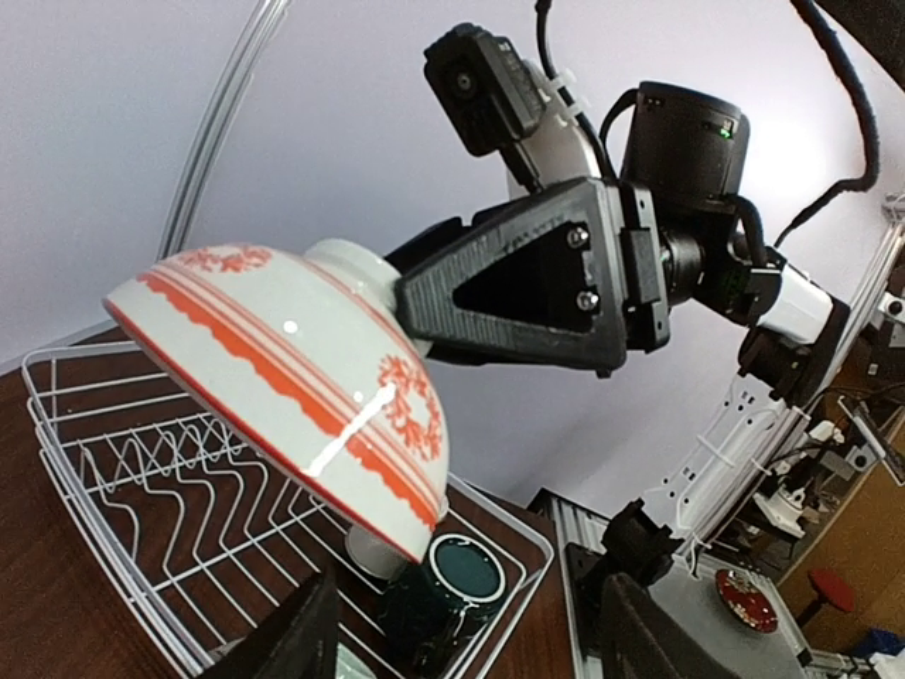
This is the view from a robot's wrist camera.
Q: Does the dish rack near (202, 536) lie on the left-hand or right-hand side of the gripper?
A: left
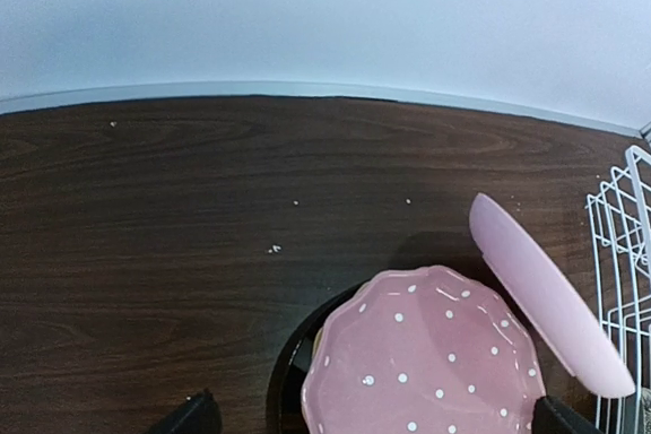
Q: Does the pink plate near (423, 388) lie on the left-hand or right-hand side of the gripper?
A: right
